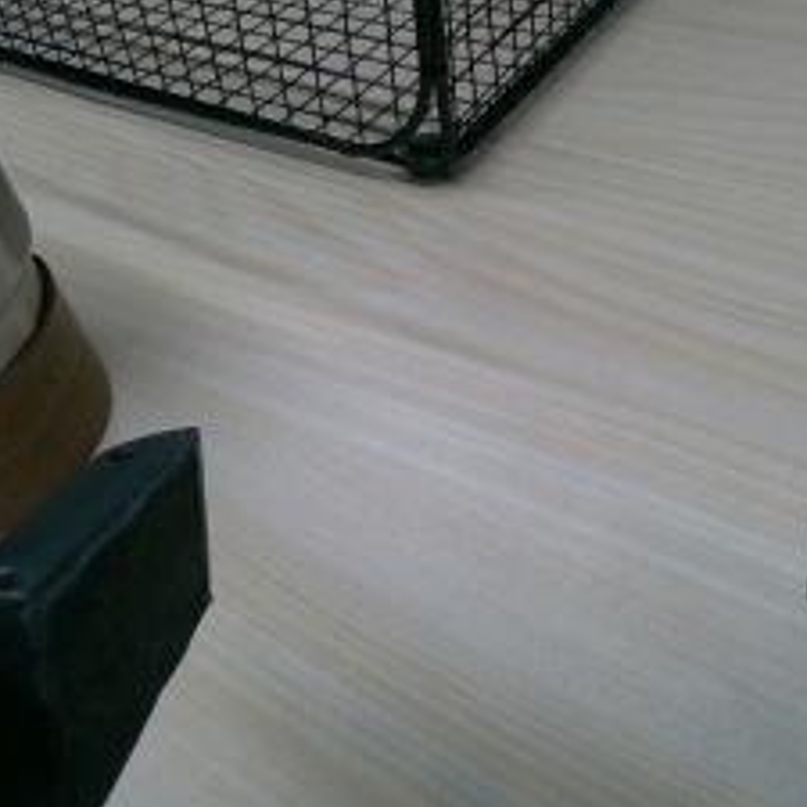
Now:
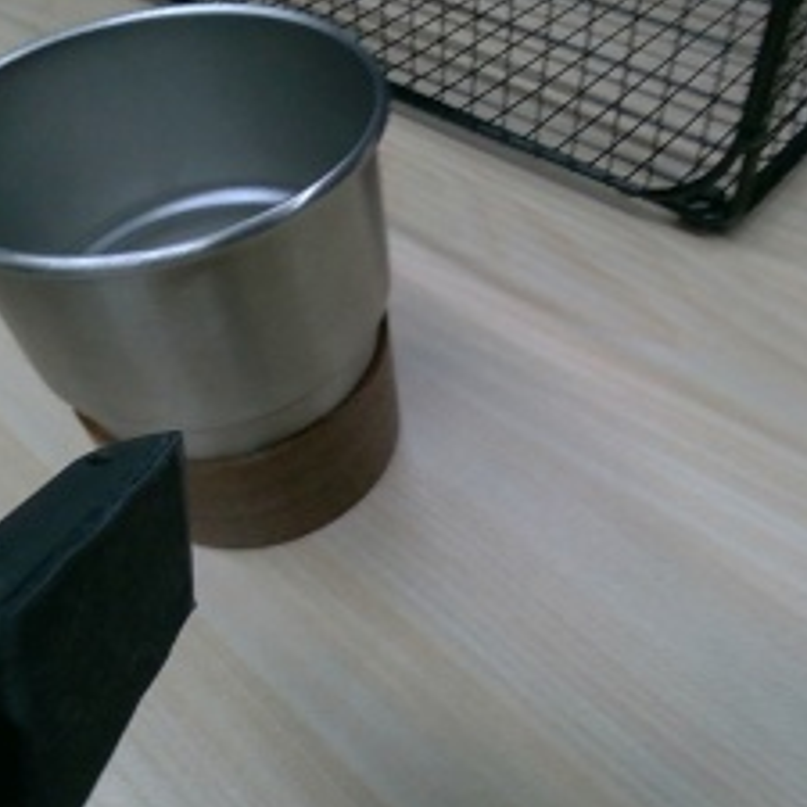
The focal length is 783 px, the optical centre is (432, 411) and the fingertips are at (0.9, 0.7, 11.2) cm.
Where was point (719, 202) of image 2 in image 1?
[422, 146]
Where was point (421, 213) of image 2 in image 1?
[148, 200]
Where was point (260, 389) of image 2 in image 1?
out of view
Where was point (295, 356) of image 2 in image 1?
out of view
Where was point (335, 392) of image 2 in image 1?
out of view
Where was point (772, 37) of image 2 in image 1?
out of view
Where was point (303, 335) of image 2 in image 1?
out of view
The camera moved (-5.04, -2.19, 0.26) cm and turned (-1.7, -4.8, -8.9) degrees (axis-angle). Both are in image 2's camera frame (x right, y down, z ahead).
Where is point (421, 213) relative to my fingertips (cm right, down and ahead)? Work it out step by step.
In image 1: (148, 200)
Lens distortion: small
Without the rotation = (148, 200) rotated by (1.7, 4.8, 8.9) degrees = (255, 145)
Shift in x = 255 - 421 = -166 px
Pixels from centre = 255 - 432 = -177 px
Depth = (focal length · move right - pixels from centre · move ahead) / shift = (783 · (-5.04) - (-177) · 0.26) / (-166) = (-3946.32 - (-46.02)) / (-166) = -3900.3 / (-166) = 23.5 cm
Right of the camera = (x - centre x) · depth / focal length = (421 - 432) · 23.5 / 783 = -0.3 cm
Down from the camera = (y - centre y) · depth / focal length = (213 - 411) · 23.5 / 783 = -5.9 cm
From the fingertips = (right, down, depth) - fingertips = (-0.3, -5.9, 23.5) - (0.9, 0.7, 11.2) = (-1.2, -6.6, 12.3) cm
Between the fingers? no
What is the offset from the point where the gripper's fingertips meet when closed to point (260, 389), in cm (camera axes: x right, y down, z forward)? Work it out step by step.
In image 1: out of view, so can't triangulate
Estimated depth ≈ 13.6 cm
Right of the camera = (x - centre x) · depth / focal length = (260 - 432) · 13.6 / 783 = -3.0 cm
Down from the camera = (y - centre y) · depth / focal length = (389 - 411) · 13.6 / 783 = -0.4 cm
From the fingertips = (right, down, depth) - fingertips = (-3.0, -0.4, 13.6) - (0.9, 0.7, 11.2) = (-3.9, -1.1, 2.4) cm
Between the fingers? no
